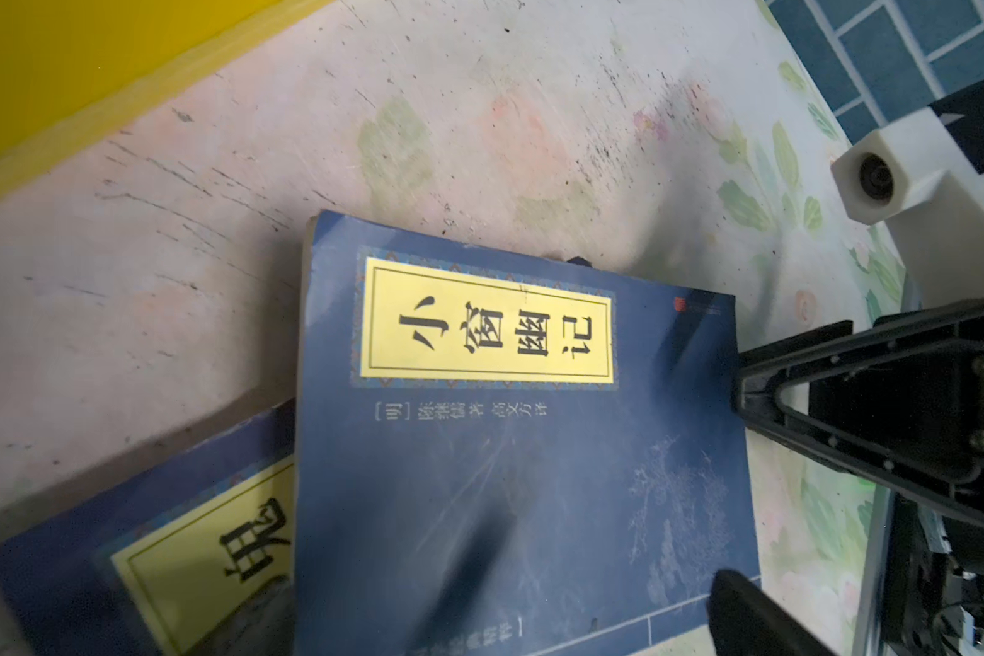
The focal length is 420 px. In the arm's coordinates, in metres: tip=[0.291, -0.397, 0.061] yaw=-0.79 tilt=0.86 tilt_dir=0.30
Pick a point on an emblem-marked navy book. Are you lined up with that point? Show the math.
Emblem-marked navy book: at (523, 501)
Where the gripper would land if lowered straight down: (454, 572)
Error right in the image ≈ 0.021 m
Error up in the image ≈ 0.016 m
Image right, in the arm's axes = (cos(yaw), sin(yaw)) = (cos(-0.79), sin(-0.79)) = (0.704, -0.710)
Image up, in the arm's axes = (-sin(yaw), cos(yaw)) = (0.710, 0.704)
Move = error right × image right + error up × image up = 0.021 × (0.704, -0.710) + 0.016 × (0.710, 0.704) = (0.026, -0.004) m
Target = tip + move = (0.291, -0.397) + (0.026, -0.004) = (0.317, -0.401) m
Length of the move = √(0.026² + (-0.004)²) = 0.026 m
Lined up (within 0.02 m)? 0.026 ≥ 0.02, so no
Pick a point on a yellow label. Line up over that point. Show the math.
Yellow label: at (448, 325)
Where the gripper would land if lowered straight down: (454, 572)
Error right in the image ≈ -0.007 m
Error up in the image ≈ 0.061 m
Image right, in the arm's axes = (cos(yaw), sin(yaw)) = (cos(-0.79), sin(-0.79)) = (0.704, -0.710)
Image up, in the arm's axes = (-sin(yaw), cos(yaw)) = (0.710, 0.704)
Move = error right × image right + error up × image up = -0.007 × (0.704, -0.710) + 0.061 × (0.710, 0.704) = (0.038, 0.048) m
Target = tip + move = (0.291, -0.397) + (0.038, 0.048) = (0.329, -0.349) m
Length of the move = √(0.038² + 0.048²) = 0.061 m
Lined up before the move (within 0.02 m)? 0.061 ≥ 0.02, so no
